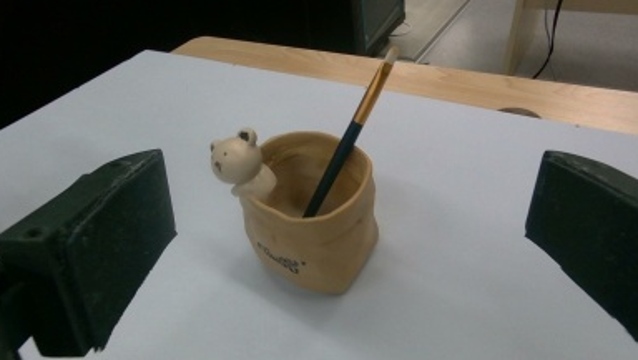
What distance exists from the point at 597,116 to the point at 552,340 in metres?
0.25

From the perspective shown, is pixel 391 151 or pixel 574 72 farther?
pixel 574 72

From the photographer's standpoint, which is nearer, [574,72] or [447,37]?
[574,72]

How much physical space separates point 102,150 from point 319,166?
0.28 metres

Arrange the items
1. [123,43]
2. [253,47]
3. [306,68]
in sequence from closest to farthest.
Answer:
[306,68] < [253,47] < [123,43]

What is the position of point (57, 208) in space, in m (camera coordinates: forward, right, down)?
(0.063, -0.045, 0.005)

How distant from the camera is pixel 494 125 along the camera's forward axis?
31.5cm

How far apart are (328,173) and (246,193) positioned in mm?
48

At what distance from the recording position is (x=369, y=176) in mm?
187

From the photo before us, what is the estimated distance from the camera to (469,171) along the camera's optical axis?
28.1cm

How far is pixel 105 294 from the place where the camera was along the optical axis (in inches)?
2.57

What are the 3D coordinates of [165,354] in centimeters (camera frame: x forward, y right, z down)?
(21.9, -9.1, 10.4)

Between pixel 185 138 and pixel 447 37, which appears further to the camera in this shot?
pixel 447 37

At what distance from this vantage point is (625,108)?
33.1cm

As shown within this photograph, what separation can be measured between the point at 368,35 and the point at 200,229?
1.61m

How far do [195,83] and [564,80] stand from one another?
5.178ft

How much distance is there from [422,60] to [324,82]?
1.54m

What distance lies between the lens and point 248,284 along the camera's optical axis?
0.799 ft

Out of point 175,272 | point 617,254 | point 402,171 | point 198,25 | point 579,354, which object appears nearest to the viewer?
point 617,254

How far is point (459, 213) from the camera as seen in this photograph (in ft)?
0.83

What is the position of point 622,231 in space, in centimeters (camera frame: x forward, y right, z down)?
(6.6, 5.7, 1.0)

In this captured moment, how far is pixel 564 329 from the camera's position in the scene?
0.19 meters

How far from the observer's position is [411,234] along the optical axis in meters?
0.25
